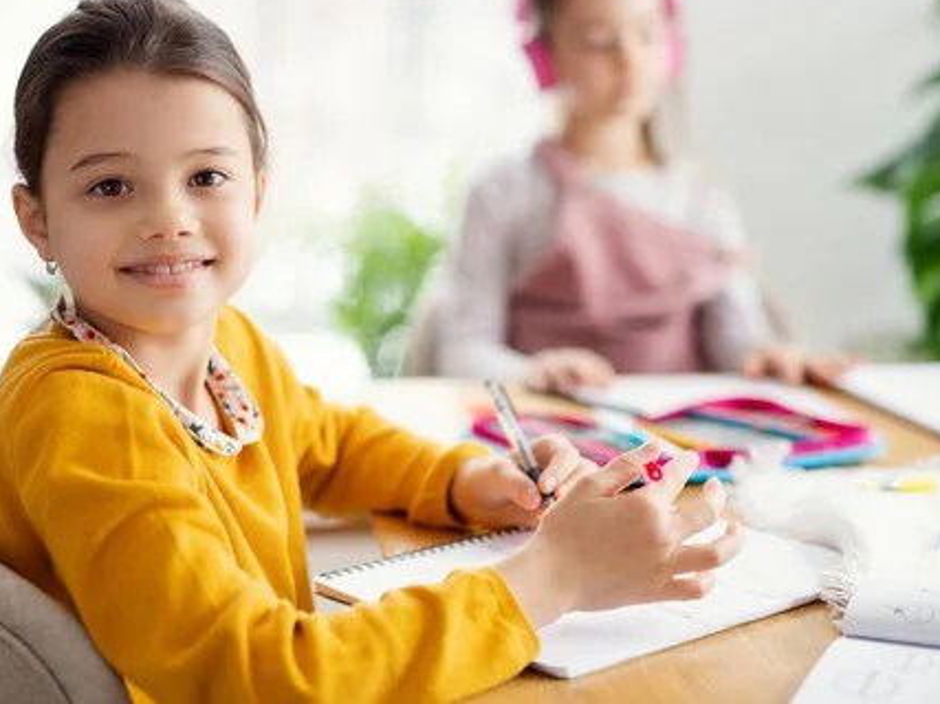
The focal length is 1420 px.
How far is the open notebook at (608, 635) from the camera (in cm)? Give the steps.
Opposite edges: (316, 593), (821, 586)
Real span ~ 32.4 cm
Apparent span = sqrt((821 - 316)**2 + (593 - 586)**2) = 505 px
Distance = focal length * real span / apparent span = 1420 * 32.4 / 505 = 91.1 cm
